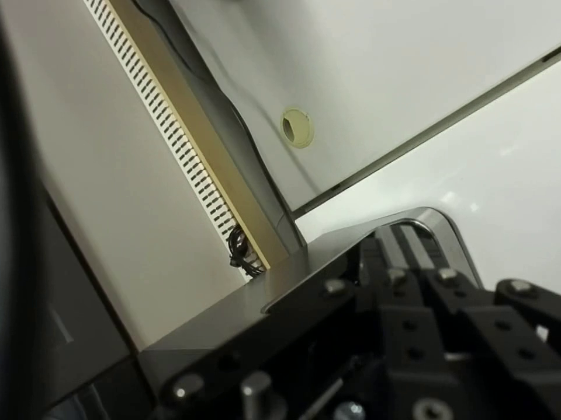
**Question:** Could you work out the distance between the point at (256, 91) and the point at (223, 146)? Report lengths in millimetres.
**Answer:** Estimated: 116 mm.

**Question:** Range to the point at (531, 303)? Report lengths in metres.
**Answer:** The point at (531, 303) sits about 0.110 m away.

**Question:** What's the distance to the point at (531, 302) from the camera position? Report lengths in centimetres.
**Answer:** Roughly 11.1 cm.

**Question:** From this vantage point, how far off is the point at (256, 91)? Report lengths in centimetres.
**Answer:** Around 76.0 cm.

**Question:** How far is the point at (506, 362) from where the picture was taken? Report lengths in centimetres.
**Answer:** 8.4 cm or so.

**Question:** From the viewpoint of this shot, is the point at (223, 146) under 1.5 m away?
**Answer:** Yes.

